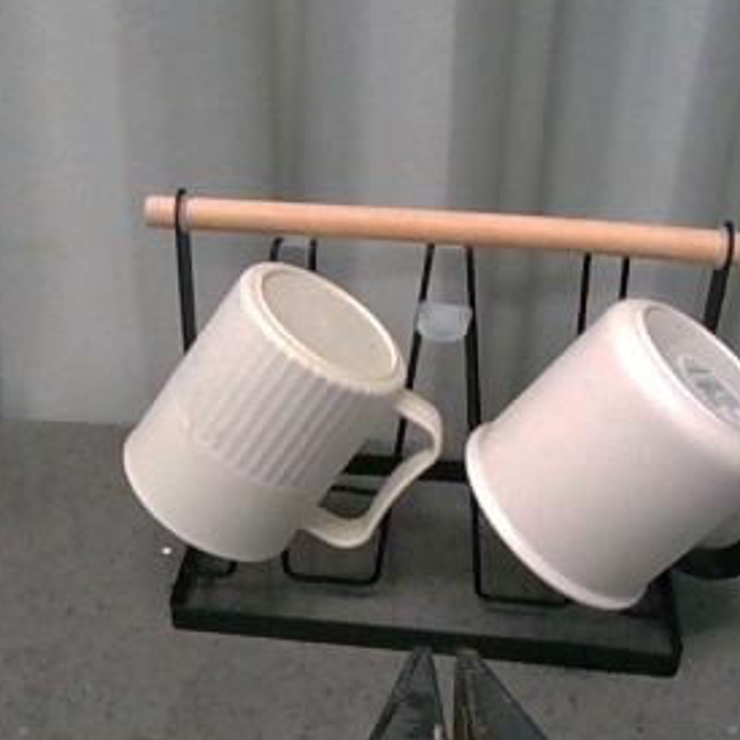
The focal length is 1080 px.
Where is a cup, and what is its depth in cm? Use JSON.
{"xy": [293, 374], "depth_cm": 39.0}
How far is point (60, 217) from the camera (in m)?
0.565
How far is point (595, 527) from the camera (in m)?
0.393
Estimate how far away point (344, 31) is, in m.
0.517
